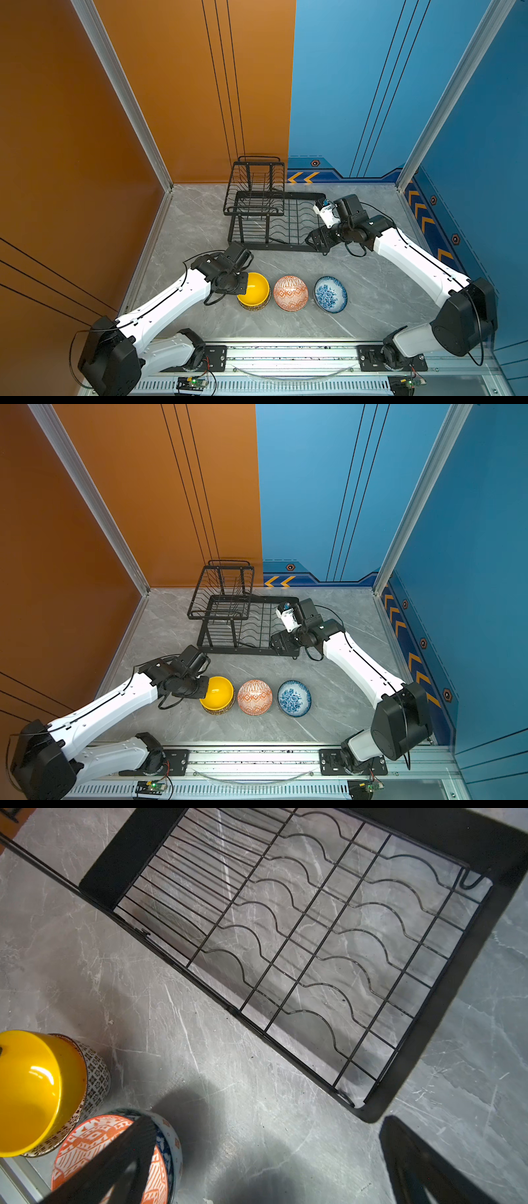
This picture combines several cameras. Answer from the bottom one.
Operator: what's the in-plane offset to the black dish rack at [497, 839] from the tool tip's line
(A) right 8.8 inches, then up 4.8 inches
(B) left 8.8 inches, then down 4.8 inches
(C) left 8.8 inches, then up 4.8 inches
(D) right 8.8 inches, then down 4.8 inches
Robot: A
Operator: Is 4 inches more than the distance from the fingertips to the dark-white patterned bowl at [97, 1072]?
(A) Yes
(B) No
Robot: B
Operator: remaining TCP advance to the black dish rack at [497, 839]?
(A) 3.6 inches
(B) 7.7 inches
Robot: B
